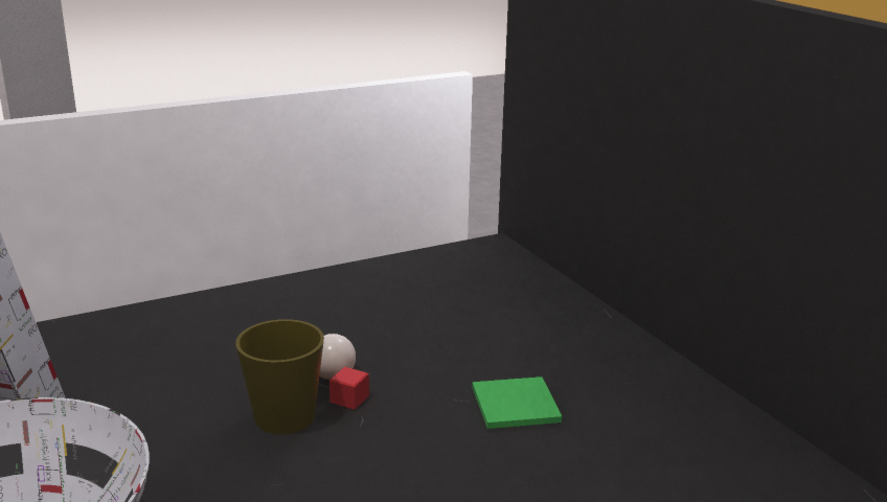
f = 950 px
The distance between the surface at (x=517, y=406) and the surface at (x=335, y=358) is 17 centimetres.
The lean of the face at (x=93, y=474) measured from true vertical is 34°.
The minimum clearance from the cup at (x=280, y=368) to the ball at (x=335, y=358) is 3 centimetres.
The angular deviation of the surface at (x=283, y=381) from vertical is 8°.
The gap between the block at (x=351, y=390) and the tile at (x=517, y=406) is 10 centimetres.
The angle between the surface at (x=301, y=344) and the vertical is 9°.
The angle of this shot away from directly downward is 66°.
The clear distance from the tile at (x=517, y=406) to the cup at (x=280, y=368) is 14 centimetres.
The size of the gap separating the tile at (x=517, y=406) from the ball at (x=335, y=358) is 11 centimetres.
